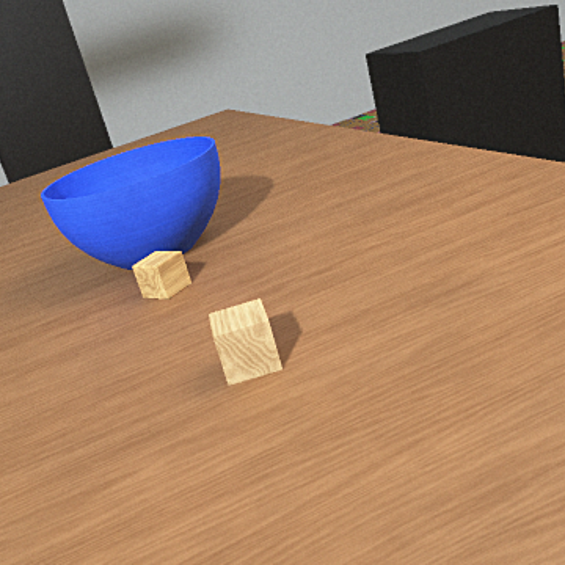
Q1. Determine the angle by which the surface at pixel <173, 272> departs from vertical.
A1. 0°

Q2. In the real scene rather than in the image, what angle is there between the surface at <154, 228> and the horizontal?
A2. 66°

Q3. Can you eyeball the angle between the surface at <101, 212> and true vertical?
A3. 6°

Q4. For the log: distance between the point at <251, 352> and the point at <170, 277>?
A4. 6 inches

